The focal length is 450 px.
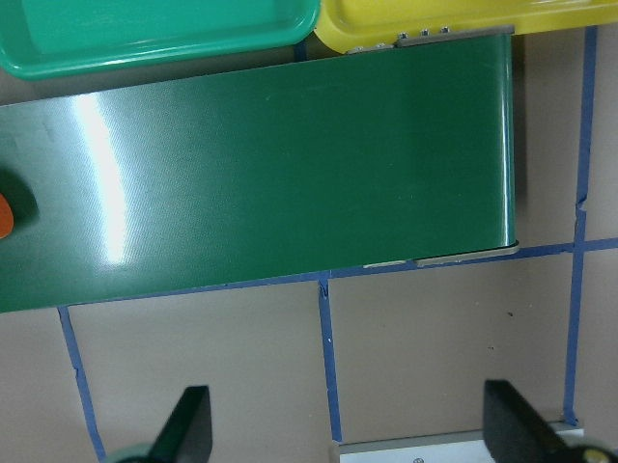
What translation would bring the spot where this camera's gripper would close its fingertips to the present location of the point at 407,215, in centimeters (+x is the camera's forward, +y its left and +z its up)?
(16.7, -5.8, 6.9)

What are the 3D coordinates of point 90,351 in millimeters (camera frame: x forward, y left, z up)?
(434, 213, -116)

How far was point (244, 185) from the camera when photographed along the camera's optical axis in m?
0.321

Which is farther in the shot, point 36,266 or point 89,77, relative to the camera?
point 89,77

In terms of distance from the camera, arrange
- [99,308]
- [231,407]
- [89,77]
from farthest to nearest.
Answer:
[231,407]
[99,308]
[89,77]

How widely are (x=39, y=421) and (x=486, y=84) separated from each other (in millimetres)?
516

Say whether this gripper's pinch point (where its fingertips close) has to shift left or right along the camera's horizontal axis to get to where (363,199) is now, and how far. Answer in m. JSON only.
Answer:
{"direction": "right", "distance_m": 0.026}

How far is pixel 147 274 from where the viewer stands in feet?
1.103

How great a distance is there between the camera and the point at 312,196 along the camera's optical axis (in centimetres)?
32.3

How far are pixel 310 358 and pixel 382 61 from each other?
0.919 ft

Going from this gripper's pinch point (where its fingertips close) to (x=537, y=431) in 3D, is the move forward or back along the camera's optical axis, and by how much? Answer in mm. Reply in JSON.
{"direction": "back", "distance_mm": 48}

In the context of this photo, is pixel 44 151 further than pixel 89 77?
No

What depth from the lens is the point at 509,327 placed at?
0.434m

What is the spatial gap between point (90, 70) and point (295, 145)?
170 mm

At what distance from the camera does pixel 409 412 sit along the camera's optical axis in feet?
1.507

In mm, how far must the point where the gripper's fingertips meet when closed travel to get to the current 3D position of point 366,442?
353

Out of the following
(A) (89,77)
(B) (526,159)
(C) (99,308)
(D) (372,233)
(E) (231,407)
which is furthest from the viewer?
(E) (231,407)

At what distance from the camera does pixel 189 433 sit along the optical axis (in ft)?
0.399

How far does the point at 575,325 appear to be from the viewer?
17.13 inches

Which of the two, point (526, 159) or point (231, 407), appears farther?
point (231, 407)

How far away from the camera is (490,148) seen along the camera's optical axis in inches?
12.41

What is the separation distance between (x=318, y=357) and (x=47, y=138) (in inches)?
11.66

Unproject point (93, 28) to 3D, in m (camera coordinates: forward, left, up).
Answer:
(0.351, 0.171, 0.160)

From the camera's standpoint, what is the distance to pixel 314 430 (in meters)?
0.464

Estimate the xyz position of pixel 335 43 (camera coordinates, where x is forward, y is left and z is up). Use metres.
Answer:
(0.334, -0.018, 0.140)

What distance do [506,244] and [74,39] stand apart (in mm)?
370

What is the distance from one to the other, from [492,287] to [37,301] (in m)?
0.387
